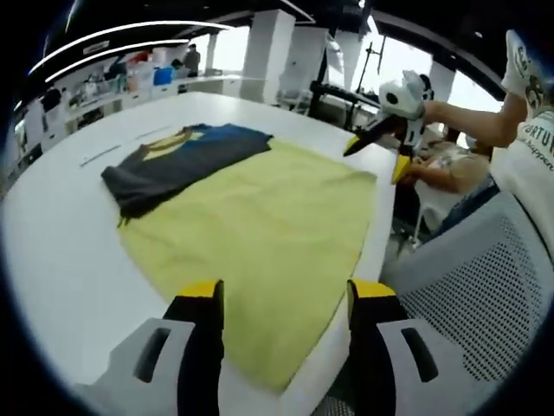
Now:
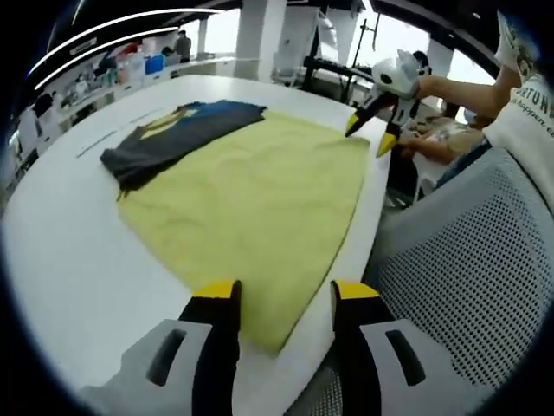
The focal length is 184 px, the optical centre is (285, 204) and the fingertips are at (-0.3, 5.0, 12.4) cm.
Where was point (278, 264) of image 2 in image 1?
[284, 309]
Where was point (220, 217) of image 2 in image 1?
[225, 257]
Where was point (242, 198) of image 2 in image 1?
[249, 238]
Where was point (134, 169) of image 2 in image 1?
[136, 195]
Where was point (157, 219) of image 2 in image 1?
[161, 253]
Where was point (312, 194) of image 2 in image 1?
[319, 236]
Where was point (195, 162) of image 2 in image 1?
[199, 194]
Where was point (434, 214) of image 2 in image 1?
[439, 259]
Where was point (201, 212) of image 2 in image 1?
[205, 247]
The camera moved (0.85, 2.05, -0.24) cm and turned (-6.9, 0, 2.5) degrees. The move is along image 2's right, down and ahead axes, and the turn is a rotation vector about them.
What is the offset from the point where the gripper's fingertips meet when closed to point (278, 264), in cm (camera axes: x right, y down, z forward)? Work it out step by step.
Same point in image 1: (284, 309)
Lens distortion: too large to triangulate
Depth ≈ 14.4 cm
Right of the camera ≈ -0.6 cm
Down from the camera ≈ 4.9 cm
Offset = (right, down, depth) - fingertips = (-0.6, 4.9, 14.4) - (-0.3, 5.0, 12.4) = (-0.3, -0.1, 2.0) cm
Between the fingers? no
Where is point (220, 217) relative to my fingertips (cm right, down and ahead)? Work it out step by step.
Same point in image 1: (225, 257)
Lens distortion: too large to triangulate
Depth ≈ 16.7 cm
Right of the camera ≈ -6.2 cm
Down from the camera ≈ 1.2 cm
Offset = (right, down, depth) - fingertips = (-6.2, 1.2, 16.7) - (-0.3, 5.0, 12.4) = (-5.9, -3.8, 4.3) cm
Between the fingers? no
